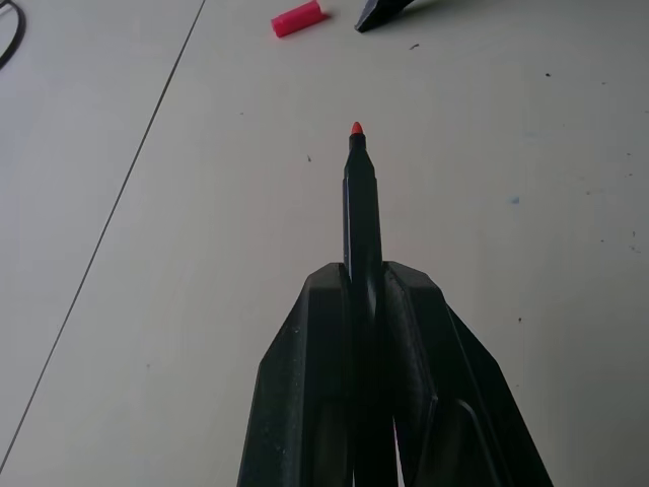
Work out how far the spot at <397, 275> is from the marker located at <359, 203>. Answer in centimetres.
The distance is about 2 centimetres.
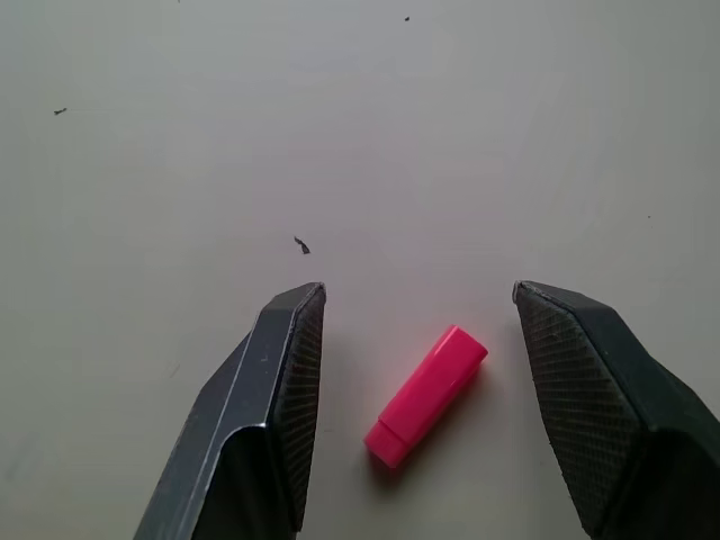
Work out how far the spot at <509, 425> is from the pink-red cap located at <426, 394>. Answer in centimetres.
The distance is about 2 centimetres.
